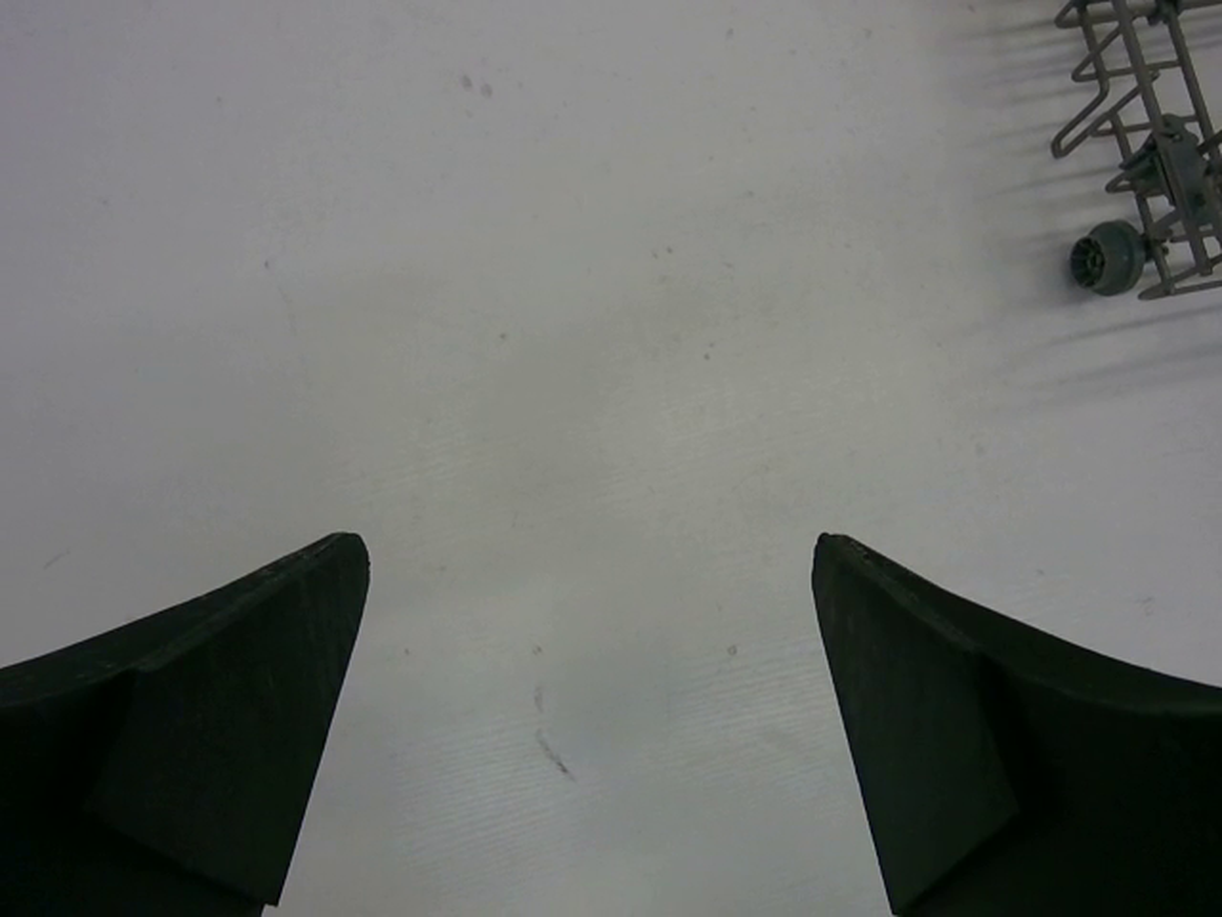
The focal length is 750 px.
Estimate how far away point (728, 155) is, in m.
0.380
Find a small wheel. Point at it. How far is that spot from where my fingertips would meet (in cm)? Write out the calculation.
Where the fingertips would meet: at (586, 550), depth: about 14.9 cm
Small wheel: at (1104, 255), depth: about 34.9 cm
Forward = object depth - fingertip depth = 34.9 - 14.9 = 20.0 cm
Right of the fingertips: about 23.7 cm
Down from the fingertips: about -11.7 cm
Straight-line distance = sqrt(forward^2 + right^2 + down^2) = sqrt(20.0^2 + 23.7^2 + (-11.7)^2) = 33.1 cm
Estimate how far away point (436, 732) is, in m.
0.343
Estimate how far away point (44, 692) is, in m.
0.072
